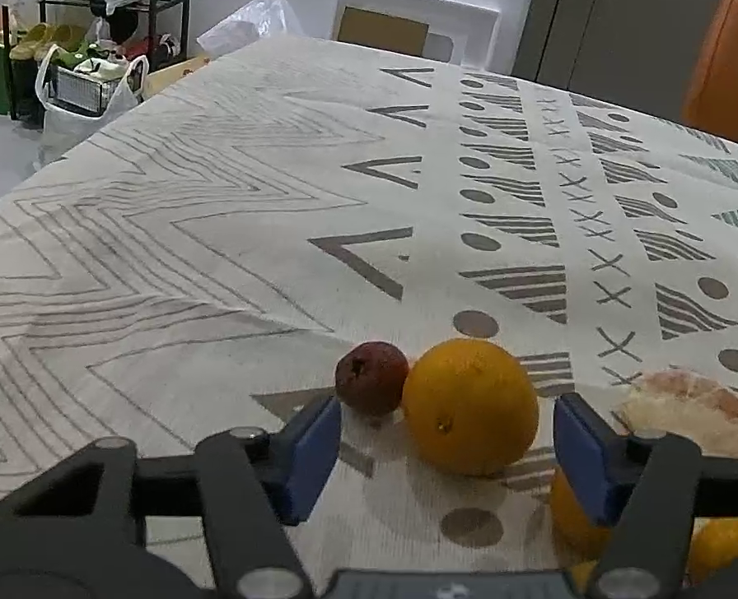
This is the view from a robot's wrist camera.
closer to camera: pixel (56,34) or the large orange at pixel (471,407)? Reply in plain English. In the depth comparison of pixel (56,34) and the large orange at pixel (471,407), the closer one is the large orange at pixel (471,407).
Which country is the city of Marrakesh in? Marrakesh is in Morocco.
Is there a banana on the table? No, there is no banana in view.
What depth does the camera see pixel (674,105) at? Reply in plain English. From the viewpoint of this photo, pixel (674,105) is 1551 millimetres away.
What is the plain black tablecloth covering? The tablecloth isn't plain black; it is a whitish cloth with geometric patterns, and it covers a table.
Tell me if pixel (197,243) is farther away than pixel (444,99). No
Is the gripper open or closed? It is open.
